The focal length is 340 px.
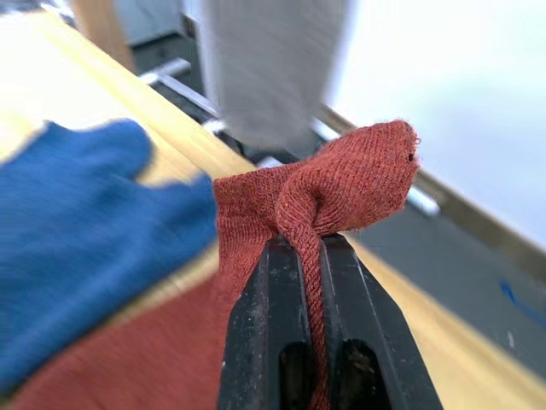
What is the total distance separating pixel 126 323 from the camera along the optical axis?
17.9 centimetres

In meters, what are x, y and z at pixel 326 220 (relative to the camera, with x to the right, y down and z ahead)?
(0.014, 0.005, 0.087)

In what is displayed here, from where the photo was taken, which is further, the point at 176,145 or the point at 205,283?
the point at 176,145

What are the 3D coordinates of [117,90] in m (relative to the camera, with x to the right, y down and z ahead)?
(-0.157, -0.112, 0.332)

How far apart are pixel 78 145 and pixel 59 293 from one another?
0.440ft

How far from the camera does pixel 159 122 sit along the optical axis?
302 mm

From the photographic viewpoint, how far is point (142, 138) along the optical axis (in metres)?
0.278

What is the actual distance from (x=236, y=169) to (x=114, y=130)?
10.8 centimetres

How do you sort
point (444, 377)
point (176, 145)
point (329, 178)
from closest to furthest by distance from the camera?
point (329, 178), point (444, 377), point (176, 145)

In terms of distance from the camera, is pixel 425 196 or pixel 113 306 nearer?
pixel 113 306

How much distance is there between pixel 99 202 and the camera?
229 millimetres

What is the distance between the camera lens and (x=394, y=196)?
90mm

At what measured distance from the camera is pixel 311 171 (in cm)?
9.1

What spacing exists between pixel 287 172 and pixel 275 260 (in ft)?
0.113

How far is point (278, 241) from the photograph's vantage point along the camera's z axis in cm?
8.3

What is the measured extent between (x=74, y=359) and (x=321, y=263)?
0.156m

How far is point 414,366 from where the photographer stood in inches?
2.23

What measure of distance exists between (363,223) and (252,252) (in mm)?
39

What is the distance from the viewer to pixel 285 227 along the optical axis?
0.084 m

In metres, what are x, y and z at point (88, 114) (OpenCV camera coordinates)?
(-0.171, -0.080, 0.303)

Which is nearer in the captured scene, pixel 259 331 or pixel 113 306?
pixel 259 331

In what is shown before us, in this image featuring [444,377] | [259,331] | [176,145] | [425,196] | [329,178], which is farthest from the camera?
[425,196]

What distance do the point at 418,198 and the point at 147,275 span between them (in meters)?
1.003
